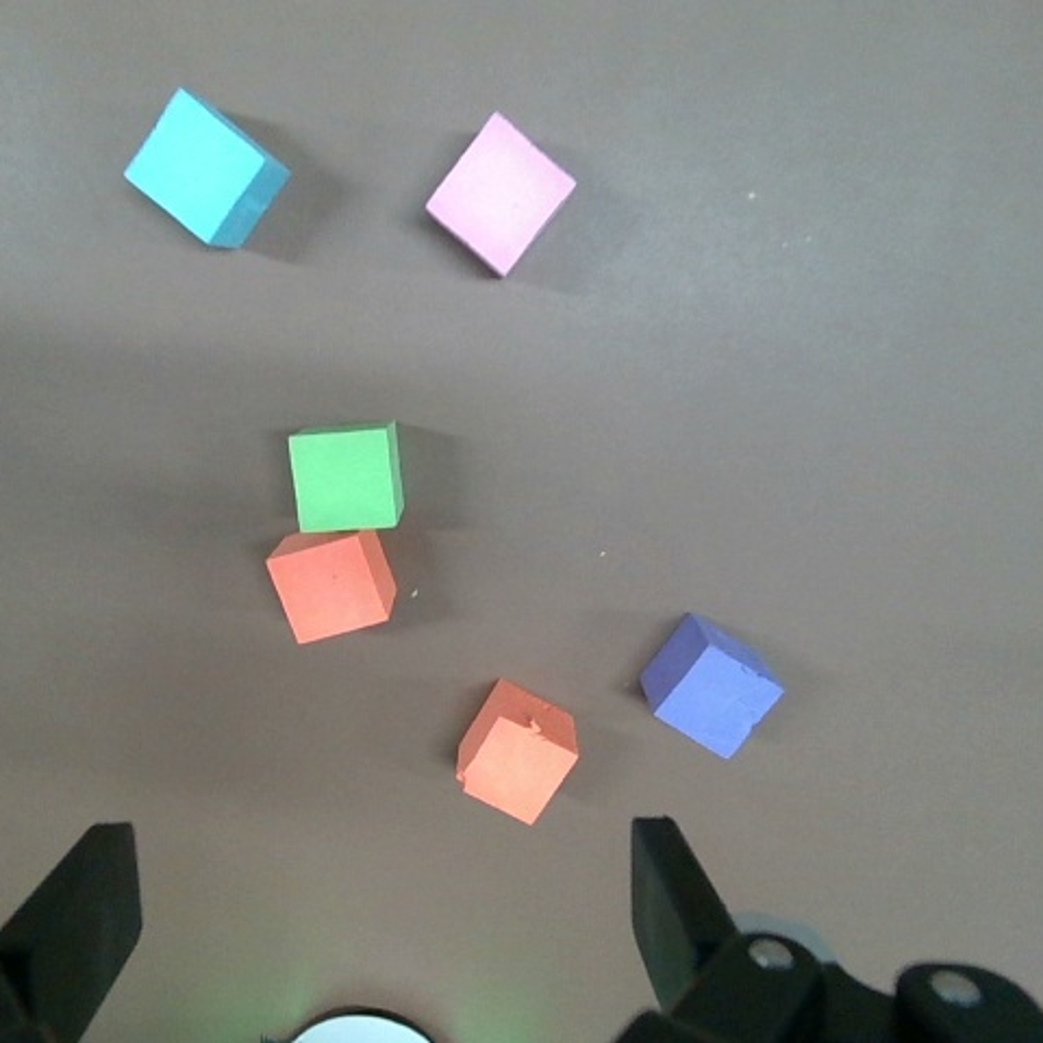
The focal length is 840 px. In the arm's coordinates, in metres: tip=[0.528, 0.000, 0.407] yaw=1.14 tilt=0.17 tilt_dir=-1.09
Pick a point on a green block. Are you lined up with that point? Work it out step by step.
Green block: at (346, 479)
Spot straight below the gripper: (482, 463)
Gap right in the image ≈ -0.079 m
Gap up in the image ≈ 0.001 m
Image right, in the arm's axes = (cos(yaw), sin(yaw)) = (cos(1.14), sin(1.14)) = (0.418, 0.909)
Image up, in the arm's axes = (-sin(yaw), cos(yaw)) = (-0.909, 0.418)
Move = gap right × image right + gap up × image up = -0.079 × (0.418, 0.909) + 0.001 × (-0.909, 0.418) = (-0.034, -0.071) m
Target = tip + move = (0.528, 0.000) + (-0.034, -0.071) = (0.494, -0.071) m
Length of the move = √((-0.034)² + (-0.071)²) = 0.079 m
Lined up (within 0.02 m)? 0.079 ≥ 0.02, so no
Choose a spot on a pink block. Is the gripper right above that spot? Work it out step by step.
Pink block: at (503, 190)
Spot straight below the gripper: (482, 463)
Gap right in the image ≈ 0.015 m
Gap up in the image ≈ 0.162 m
Image right, in the arm's axes = (cos(yaw), sin(yaw)) = (cos(1.14), sin(1.14)) = (0.418, 0.909)
Image up, in the arm's axes = (-sin(yaw), cos(yaw)) = (-0.909, 0.418)
Move = gap right × image right + gap up × image up = 0.015 × (0.418, 0.909) + 0.162 × (-0.909, 0.418) = (-0.141, 0.081) m
Target = tip + move = (0.528, 0.000) + (-0.141, 0.081) = (0.387, 0.081) m
Length of the move = √((-0.141)² + 0.081²) = 0.163 m
Lined up (within 0.02 m)? 0.163 ≥ 0.02, so no
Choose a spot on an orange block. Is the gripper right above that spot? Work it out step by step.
Orange block: at (516, 759)
Spot straight below the gripper: (482, 463)
Gap right in the image ≈ 0.023 m
Gap up in the image ≈ -0.185 m
Image right, in the arm's axes = (cos(yaw), sin(yaw)) = (cos(1.14), sin(1.14)) = (0.418, 0.909)
Image up, in the arm's axes = (-sin(yaw), cos(yaw)) = (-0.909, 0.418)
Move = gap right × image right + gap up × image up = 0.023 × (0.418, 0.909) + (-0.185) × (-0.909, 0.418) = (0.178, -0.056) m
Target = tip + move = (0.528, 0.000) + (0.178, -0.056) = (0.706, -0.056) m
Length of the move = √(0.178² + (-0.056)²) = 0.187 m
Lined up (within 0.02 m)? 0.187 ≥ 0.02, so no
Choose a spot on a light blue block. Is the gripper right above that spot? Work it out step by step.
Light blue block: at (198, 164)
Spot straight below the gripper: (482, 463)
Gap right in the image ≈ -0.154 m
Gap up in the image ≈ 0.180 m
Image right, in the arm's axes = (cos(yaw), sin(yaw)) = (cos(1.14), sin(1.14)) = (0.418, 0.909)
Image up, in the arm's axes = (-sin(yaw), cos(yaw)) = (-0.909, 0.418)
Move = gap right × image right + gap up × image up = -0.154 × (0.418, 0.909) + 0.180 × (-0.909, 0.418) = (-0.228, -0.065) m
Target = tip + move = (0.528, 0.000) + (-0.228, -0.065) = (0.300, -0.065) m
Length of the move = √((-0.228)² + (-0.065)²) = 0.237 m
Lined up (within 0.02 m)? 0.237 ≥ 0.02, so no
